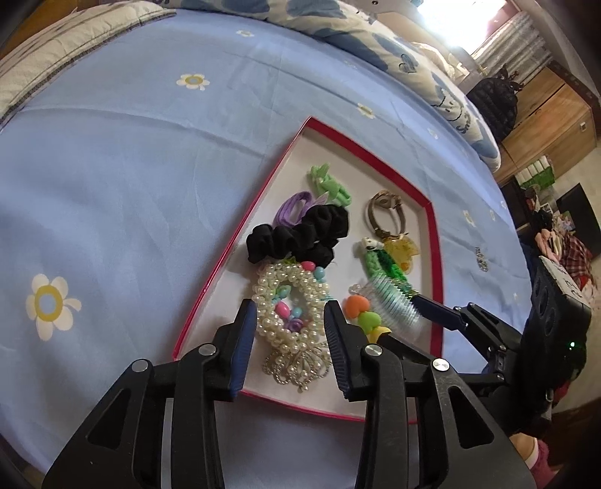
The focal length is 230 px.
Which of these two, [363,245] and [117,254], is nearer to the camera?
[117,254]

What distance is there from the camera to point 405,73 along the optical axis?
0.574 metres

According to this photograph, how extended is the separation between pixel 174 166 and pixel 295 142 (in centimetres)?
13.8

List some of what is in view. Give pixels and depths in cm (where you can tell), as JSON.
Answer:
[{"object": "red-rimmed white tray", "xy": [436, 241], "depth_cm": 25.0}, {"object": "clear hair comb", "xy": [391, 301]}, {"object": "pearl bracelet", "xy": [297, 301]}, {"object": "purple hair tie", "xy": [293, 207]}]

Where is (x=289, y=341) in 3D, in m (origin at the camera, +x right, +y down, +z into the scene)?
(0.000, 0.059, 0.139)

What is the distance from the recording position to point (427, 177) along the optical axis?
14.43 inches

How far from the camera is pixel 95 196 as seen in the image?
132 millimetres

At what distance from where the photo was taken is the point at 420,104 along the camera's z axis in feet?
2.048

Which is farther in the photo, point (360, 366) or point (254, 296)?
point (254, 296)

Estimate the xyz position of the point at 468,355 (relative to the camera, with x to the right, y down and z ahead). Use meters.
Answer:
(0.257, 0.154, 0.231)

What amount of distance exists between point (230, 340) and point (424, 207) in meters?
0.319

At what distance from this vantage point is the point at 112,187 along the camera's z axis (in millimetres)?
141

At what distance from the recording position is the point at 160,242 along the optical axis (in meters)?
0.143

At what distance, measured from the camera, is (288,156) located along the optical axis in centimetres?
23.1

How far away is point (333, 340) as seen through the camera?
0.095 meters

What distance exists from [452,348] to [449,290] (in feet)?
0.267

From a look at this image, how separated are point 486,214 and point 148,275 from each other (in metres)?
0.788

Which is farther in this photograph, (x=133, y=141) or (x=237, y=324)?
(x=133, y=141)
